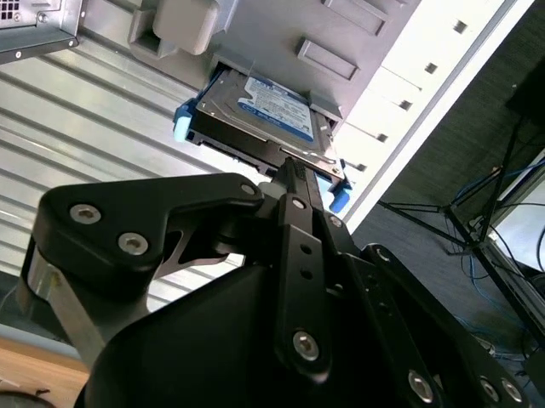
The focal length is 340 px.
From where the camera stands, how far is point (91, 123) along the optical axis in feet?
1.190

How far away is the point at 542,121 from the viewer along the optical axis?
3.691ft

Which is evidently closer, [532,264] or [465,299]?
[532,264]

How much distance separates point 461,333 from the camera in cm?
9.0

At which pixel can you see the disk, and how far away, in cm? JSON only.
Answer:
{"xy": [263, 115], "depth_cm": 23.0}

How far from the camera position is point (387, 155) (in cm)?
36.9

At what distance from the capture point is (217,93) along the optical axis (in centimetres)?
22.3

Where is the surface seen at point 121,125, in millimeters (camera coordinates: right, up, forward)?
(-162, 83, 362)

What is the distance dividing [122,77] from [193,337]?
34.1 centimetres

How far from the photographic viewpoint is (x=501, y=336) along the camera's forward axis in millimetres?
1729

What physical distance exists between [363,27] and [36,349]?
38.32 inches

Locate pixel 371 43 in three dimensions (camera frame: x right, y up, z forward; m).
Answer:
(0.090, 0.143, 0.302)

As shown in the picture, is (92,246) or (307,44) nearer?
(92,246)

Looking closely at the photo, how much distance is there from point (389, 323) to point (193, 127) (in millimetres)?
157

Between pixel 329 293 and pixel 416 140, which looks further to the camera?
pixel 416 140

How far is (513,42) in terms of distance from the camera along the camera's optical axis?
3.320ft

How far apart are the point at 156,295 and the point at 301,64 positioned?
379 mm

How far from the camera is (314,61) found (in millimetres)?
305
